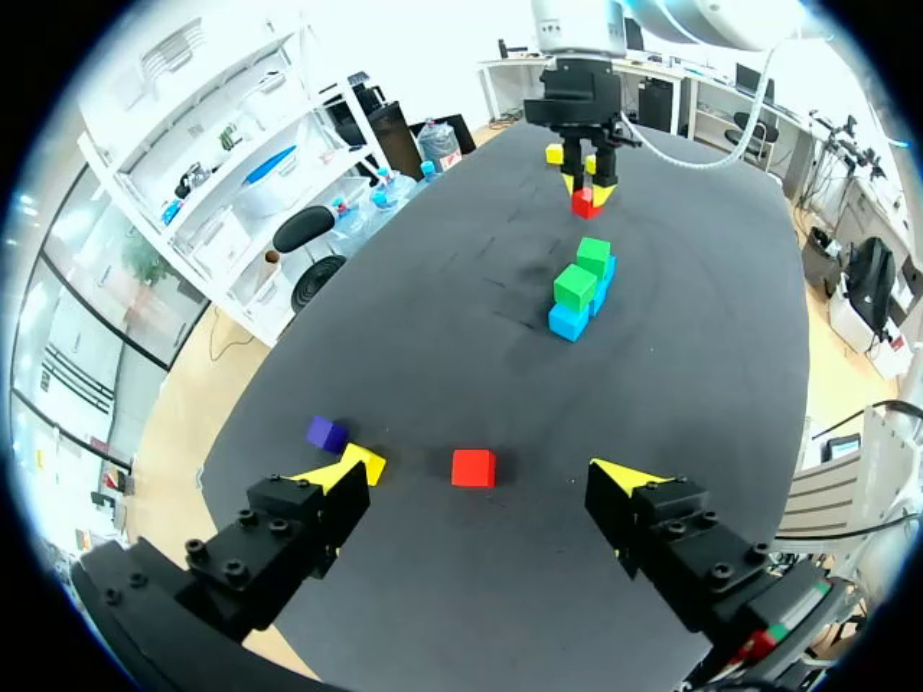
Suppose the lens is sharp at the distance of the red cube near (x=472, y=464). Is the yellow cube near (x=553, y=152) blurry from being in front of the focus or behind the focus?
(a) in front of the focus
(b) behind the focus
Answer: b
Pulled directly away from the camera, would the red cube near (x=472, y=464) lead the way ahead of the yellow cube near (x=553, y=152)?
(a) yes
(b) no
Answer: b
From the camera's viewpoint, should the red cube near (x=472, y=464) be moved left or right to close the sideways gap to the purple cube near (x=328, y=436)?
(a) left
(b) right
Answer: a
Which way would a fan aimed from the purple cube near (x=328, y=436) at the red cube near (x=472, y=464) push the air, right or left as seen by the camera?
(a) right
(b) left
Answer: a
